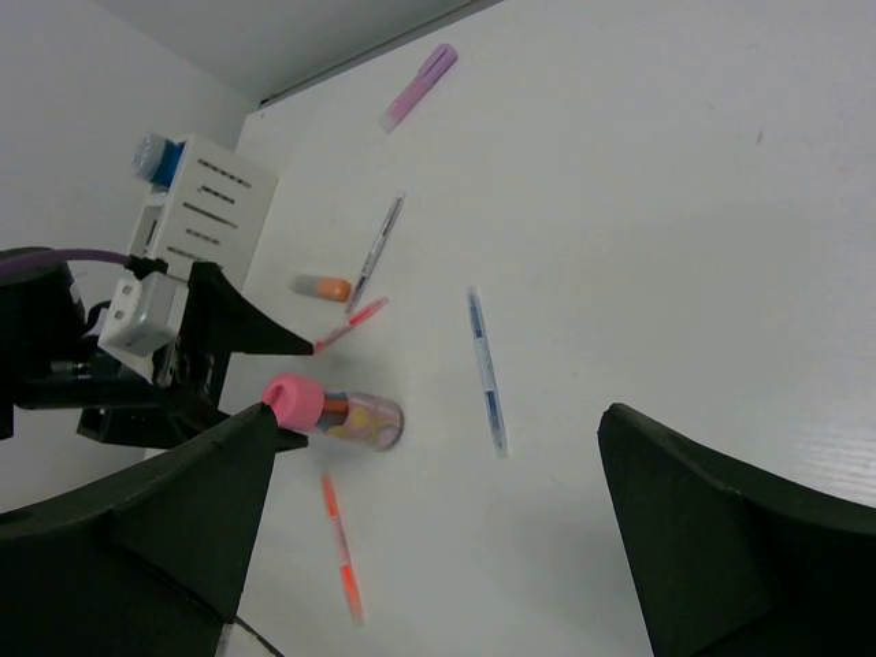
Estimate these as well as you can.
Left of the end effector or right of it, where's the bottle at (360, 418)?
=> left
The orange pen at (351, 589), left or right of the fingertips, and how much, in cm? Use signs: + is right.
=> -8
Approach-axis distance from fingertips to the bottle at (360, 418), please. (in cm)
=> 17
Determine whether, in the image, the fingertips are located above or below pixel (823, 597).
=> above
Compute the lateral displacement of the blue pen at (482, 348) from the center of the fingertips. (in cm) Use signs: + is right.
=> 3
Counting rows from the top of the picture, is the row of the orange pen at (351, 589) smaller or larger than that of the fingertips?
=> larger
